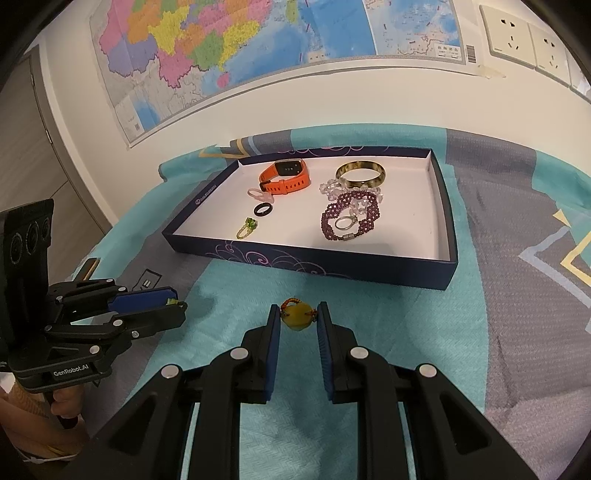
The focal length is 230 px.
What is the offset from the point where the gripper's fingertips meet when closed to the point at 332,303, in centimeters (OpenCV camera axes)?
(2.5, -0.2, 3.1)

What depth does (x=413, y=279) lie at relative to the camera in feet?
0.466

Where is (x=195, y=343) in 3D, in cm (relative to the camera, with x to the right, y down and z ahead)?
(-8.4, 7.2, 16.2)

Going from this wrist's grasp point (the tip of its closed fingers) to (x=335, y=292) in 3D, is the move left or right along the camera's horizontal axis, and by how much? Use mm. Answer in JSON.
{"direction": "right", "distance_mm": 27}

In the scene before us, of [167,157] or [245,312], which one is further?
[167,157]

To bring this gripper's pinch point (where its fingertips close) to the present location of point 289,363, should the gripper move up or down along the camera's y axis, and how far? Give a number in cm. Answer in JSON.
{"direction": "down", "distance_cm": 3.4}

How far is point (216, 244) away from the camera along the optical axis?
0.667 feet

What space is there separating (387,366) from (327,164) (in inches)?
10.94

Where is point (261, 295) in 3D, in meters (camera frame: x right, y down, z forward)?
(-0.030, 0.033, 0.181)

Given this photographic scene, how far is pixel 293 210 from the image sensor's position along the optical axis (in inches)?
9.77

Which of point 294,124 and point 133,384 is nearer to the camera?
point 133,384

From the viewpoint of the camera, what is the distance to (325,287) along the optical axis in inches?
6.74

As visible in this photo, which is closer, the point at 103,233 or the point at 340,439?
the point at 340,439

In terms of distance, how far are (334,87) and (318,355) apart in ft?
1.173

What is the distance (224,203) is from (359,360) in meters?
0.278

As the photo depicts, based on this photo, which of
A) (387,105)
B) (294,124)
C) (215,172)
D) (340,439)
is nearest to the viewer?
(340,439)

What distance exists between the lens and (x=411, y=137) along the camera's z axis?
0.269 m

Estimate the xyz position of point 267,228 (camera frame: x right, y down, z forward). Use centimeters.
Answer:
(-3.2, -2.8, 23.9)

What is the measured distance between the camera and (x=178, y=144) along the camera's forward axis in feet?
1.576

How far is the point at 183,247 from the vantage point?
0.792ft

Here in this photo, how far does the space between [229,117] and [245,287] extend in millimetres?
373

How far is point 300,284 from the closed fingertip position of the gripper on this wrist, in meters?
0.052

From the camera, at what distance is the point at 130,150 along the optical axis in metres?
0.568

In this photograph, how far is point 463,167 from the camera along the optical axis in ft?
0.792

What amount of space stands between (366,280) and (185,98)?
518 mm

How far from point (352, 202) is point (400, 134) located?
16.9cm

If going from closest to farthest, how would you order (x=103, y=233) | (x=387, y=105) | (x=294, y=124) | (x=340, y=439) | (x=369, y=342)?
(x=340, y=439)
(x=369, y=342)
(x=387, y=105)
(x=294, y=124)
(x=103, y=233)
